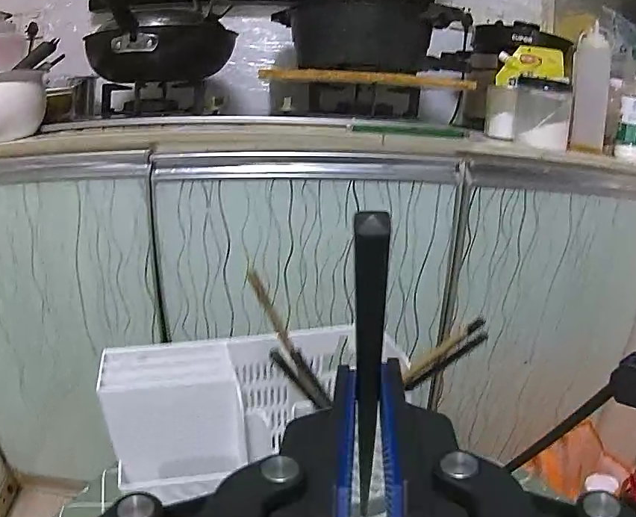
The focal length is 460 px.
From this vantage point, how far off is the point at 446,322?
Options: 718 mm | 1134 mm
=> 718 mm
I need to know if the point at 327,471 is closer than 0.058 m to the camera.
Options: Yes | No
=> No
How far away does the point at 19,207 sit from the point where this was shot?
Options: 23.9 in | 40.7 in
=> 23.9 in
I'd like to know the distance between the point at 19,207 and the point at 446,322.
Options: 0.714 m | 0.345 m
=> 0.714 m
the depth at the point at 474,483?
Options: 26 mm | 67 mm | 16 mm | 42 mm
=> 67 mm
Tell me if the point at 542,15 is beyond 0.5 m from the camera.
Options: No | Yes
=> Yes
